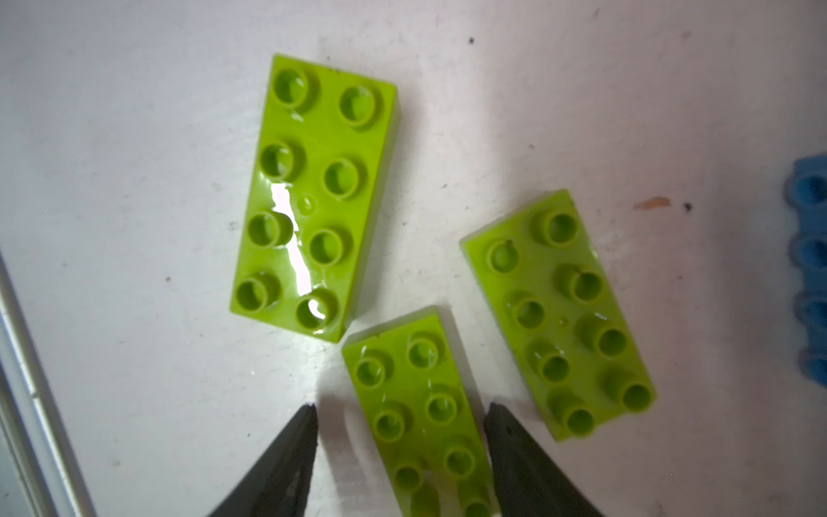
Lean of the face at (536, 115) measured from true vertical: 90 degrees
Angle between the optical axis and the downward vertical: 7 degrees
